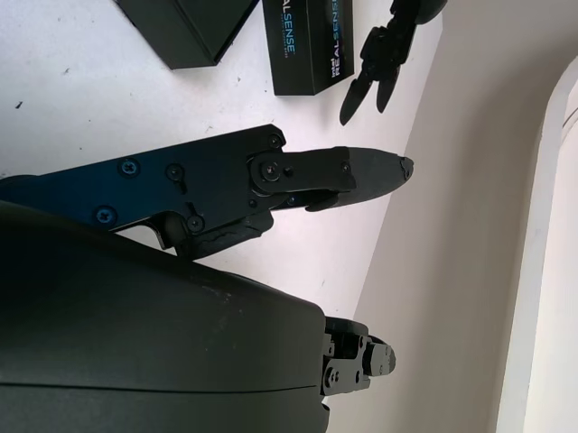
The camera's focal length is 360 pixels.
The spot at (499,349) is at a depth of 41.0 cm.
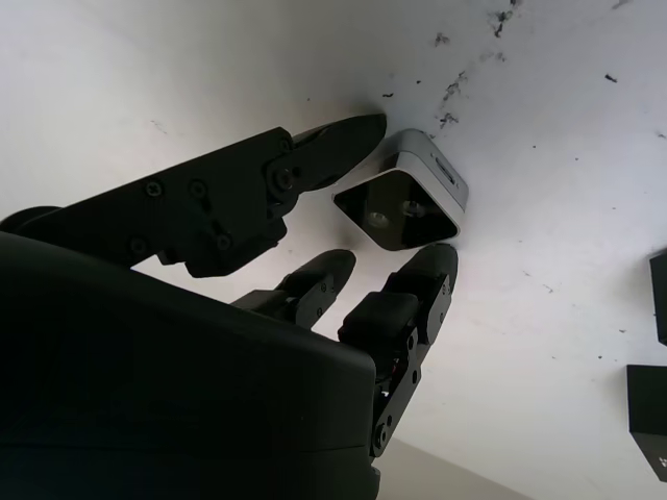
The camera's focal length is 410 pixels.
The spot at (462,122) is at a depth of 15.2 cm.
